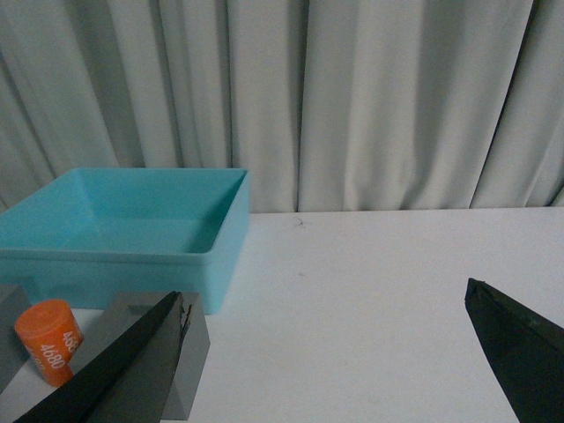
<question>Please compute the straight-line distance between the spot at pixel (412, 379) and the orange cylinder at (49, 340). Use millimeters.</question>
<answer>That's roughly 364 mm.</answer>
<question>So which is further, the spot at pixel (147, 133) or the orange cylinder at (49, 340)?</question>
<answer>That's the spot at pixel (147, 133).</answer>
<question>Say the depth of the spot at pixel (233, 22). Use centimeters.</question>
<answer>It's 47.7 cm away.</answer>
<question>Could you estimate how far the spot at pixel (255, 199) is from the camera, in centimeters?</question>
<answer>Somewhere near 63.7 cm.</answer>
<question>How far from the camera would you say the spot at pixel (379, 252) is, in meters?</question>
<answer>I'd say 0.552 m.</answer>
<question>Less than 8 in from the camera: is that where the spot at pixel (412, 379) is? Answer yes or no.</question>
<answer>no</answer>
